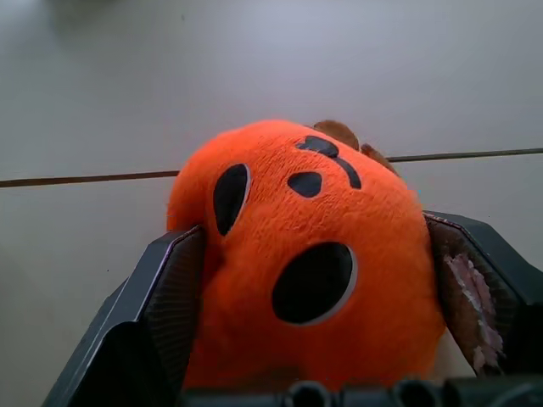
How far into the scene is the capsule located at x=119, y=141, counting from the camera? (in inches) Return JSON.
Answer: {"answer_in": null}
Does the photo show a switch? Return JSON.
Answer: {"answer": false}
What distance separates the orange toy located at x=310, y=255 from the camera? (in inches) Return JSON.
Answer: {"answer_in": 3}
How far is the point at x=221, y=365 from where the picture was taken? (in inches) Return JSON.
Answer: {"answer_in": 3}
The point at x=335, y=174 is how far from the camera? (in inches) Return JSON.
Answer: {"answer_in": 3}
